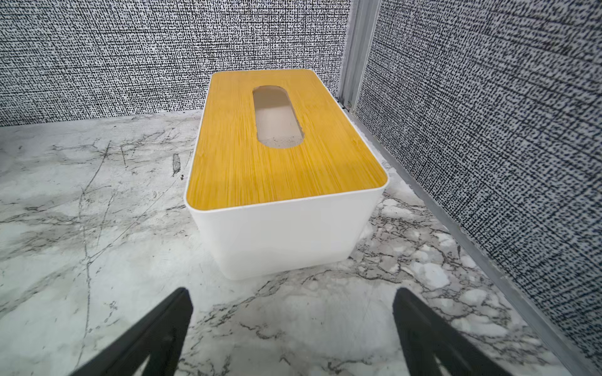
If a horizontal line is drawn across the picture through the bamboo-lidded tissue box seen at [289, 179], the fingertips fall below it.
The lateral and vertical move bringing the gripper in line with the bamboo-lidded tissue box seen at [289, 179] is 0.004 metres to the left and 0.029 metres up.
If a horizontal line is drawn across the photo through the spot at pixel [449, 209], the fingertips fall below it.
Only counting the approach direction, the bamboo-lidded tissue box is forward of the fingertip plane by 0.061 metres.
